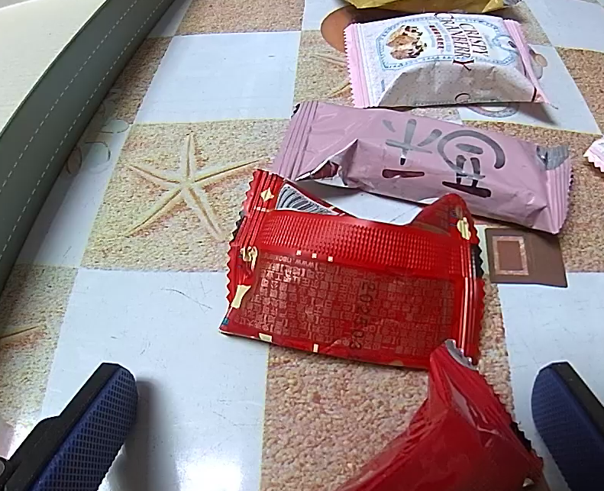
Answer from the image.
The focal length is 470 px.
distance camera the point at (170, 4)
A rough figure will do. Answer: Approx. 22 cm
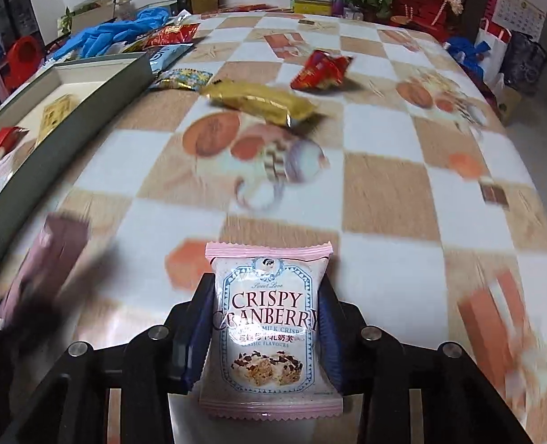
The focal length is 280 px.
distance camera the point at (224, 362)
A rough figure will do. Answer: Approx. 9 cm
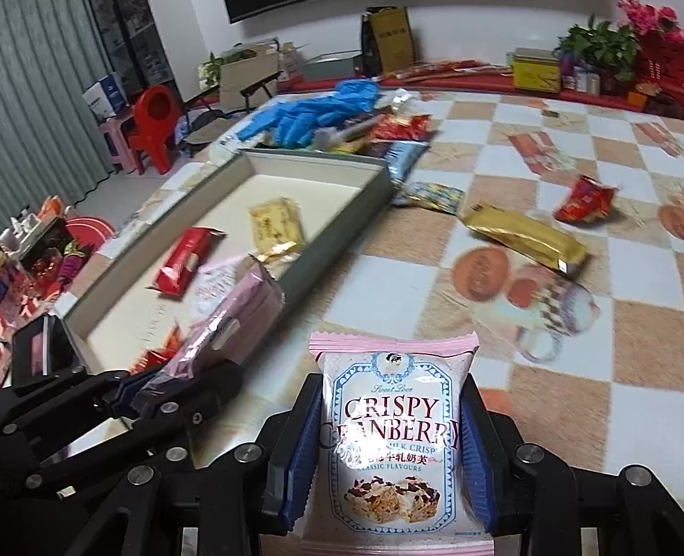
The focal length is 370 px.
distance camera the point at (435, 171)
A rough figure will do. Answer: Approx. 34 cm
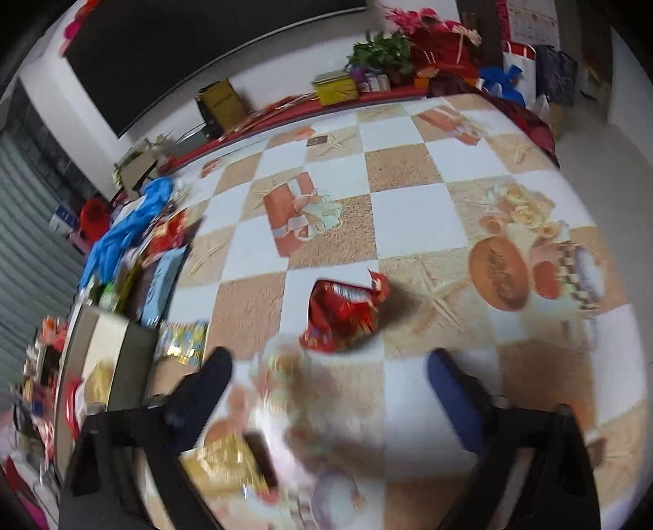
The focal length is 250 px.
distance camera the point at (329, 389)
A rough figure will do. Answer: Approx. 13 cm
